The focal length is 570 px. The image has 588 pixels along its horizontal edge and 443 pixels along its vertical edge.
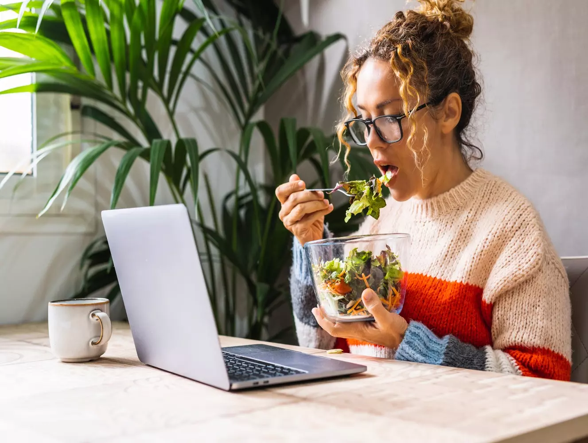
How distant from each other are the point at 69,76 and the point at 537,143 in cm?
128

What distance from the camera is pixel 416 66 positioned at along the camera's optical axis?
1195 millimetres

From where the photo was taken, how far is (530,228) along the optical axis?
1.13 m

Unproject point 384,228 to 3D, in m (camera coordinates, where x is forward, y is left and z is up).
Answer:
(1.46, -0.23, -0.02)

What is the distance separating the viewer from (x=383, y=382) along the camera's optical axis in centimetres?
77

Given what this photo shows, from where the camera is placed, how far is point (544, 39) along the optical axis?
4.90 feet

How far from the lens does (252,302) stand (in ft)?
7.13

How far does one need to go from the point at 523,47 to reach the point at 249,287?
1.07m

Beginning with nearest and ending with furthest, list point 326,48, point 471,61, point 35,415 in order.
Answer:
1. point 35,415
2. point 471,61
3. point 326,48

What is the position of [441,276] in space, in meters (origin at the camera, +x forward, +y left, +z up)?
(1.22, -0.31, -0.12)

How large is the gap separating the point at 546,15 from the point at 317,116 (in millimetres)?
874

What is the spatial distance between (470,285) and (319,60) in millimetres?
1237

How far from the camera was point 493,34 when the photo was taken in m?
1.62

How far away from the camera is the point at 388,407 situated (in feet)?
2.07

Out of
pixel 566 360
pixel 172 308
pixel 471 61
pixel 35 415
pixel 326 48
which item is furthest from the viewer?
pixel 326 48

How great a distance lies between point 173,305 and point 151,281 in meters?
0.08

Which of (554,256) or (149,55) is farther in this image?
(149,55)

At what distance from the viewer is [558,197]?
1.46m

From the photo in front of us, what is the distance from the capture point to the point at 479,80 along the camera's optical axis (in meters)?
1.53

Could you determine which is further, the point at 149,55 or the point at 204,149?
the point at 204,149

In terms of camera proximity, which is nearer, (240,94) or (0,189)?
(0,189)

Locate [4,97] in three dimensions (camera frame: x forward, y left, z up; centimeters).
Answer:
(170, 86, 37)

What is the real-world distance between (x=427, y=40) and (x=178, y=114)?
43.4 inches
